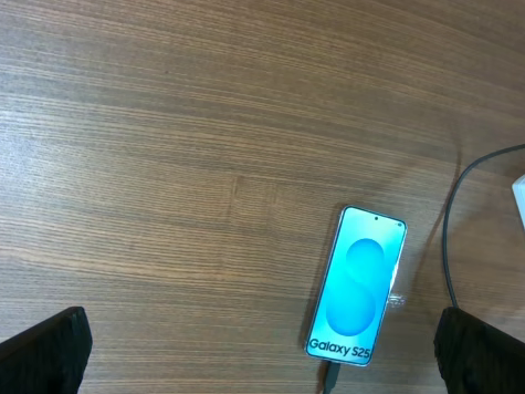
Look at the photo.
Operator: Could you tell me how far to the left or right the phone located at <368, 242> is from the fingers (inches)? Positive means right.
Robot: +3.8
Operator: How far forward along the gripper's pointing direction does the phone located at <368, 242> sit relative to the gripper's fingertips (inches)?
Robot: 8.6
